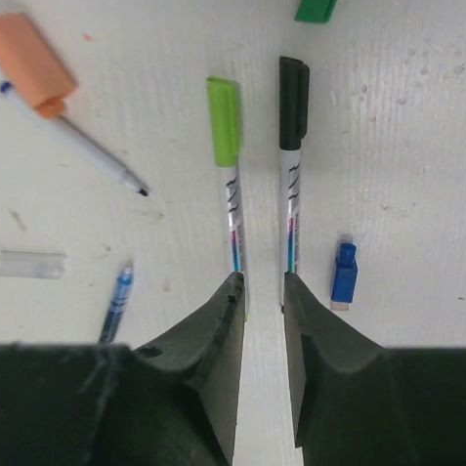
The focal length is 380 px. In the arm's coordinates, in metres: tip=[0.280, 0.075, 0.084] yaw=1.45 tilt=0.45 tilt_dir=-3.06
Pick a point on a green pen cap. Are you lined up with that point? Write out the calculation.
Green pen cap: pixel (222, 90)
Spot straight below the gripper: (277, 216)
Offset right in the picture ≈ -0.026 m
Offset up in the picture ≈ 0.065 m
Picture right, in the arm's axes = (cos(yaw), sin(yaw)) = (cos(1.45), sin(1.45)) = (0.121, 0.993)
Picture up, in the arm's axes = (-sin(yaw), cos(yaw)) = (-0.993, 0.121)
Move = offset right × picture right + offset up × picture up = -0.026 × (0.121, 0.993) + 0.065 × (-0.993, 0.121) = (-0.068, -0.018) m
New position = tip + move = (0.280, 0.075) + (-0.068, -0.018) = (0.212, 0.057) m
Length of the move = √((-0.068)² + (-0.018)²) = 0.070 m
Lined up (within 0.02 m)? 0.070 ≥ 0.02, so no
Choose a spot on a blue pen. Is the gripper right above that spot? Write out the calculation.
Blue pen: pixel (124, 280)
Spot straight below the gripper: (277, 216)
Offset right in the picture ≈ -0.093 m
Offset up in the picture ≈ -0.045 m
Picture right, in the arm's axes = (cos(yaw), sin(yaw)) = (cos(1.45), sin(1.45)) = (0.121, 0.993)
Picture up, in the arm's axes = (-sin(yaw), cos(yaw)) = (-0.993, 0.121)
Move = offset right × picture right + offset up × picture up = -0.093 × (0.121, 0.993) + (-0.045) × (-0.993, 0.121) = (0.033, -0.098) m
New position = tip + move = (0.280, 0.075) + (0.033, -0.098) = (0.313, -0.023) m
Length of the move = √(0.033² + (-0.098)²) = 0.103 m
Lined up (within 0.02 m)? 0.103 ≥ 0.02, so no
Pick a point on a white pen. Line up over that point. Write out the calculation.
White pen: pixel (59, 126)
Spot straight below the gripper: (277, 216)
Offset right in the picture ≈ -0.114 m
Offset up in the picture ≈ 0.048 m
Picture right, in the arm's axes = (cos(yaw), sin(yaw)) = (cos(1.45), sin(1.45)) = (0.121, 0.993)
Picture up, in the arm's axes = (-sin(yaw), cos(yaw)) = (-0.993, 0.121)
Move = offset right × picture right + offset up × picture up = -0.114 × (0.121, 0.993) + 0.048 × (-0.993, 0.121) = (-0.061, -0.107) m
New position = tip + move = (0.280, 0.075) + (-0.061, -0.107) = (0.219, -0.032) m
Length of the move = √((-0.061)² + (-0.107)²) = 0.123 m
Lined up to begin with (within 0.02 m)? 0.123 ≥ 0.02, so no
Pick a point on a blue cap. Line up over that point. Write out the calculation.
Blue cap: pixel (346, 270)
Spot straight below the gripper: (277, 216)
Offset right in the picture ≈ 0.038 m
Offset up in the picture ≈ -0.027 m
Picture right, in the arm's axes = (cos(yaw), sin(yaw)) = (cos(1.45), sin(1.45)) = (0.121, 0.993)
Picture up, in the arm's axes = (-sin(yaw), cos(yaw)) = (-0.993, 0.121)
Move = offset right × picture right + offset up × picture up = 0.038 × (0.121, 0.993) + (-0.027) × (-0.993, 0.121) = (0.031, 0.034) m
New position = tip + move = (0.280, 0.075) + (0.031, 0.034) = (0.311, 0.109) m
Length of the move = √(0.031² + 0.034²) = 0.046 m
Lined up to begin with (within 0.02 m)? 0.046 ≥ 0.02, so no
